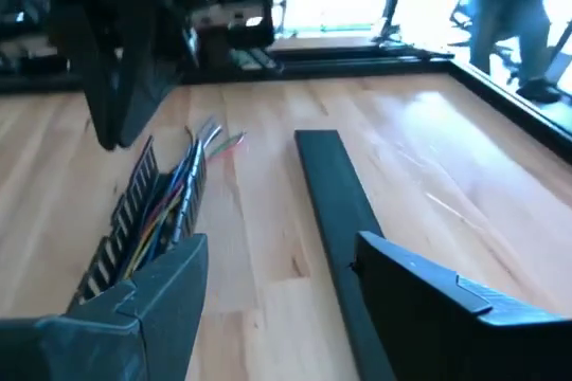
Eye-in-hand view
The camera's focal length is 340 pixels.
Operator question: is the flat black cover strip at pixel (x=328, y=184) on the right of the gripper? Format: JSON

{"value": true}

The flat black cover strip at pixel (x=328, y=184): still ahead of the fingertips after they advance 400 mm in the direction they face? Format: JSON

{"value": false}

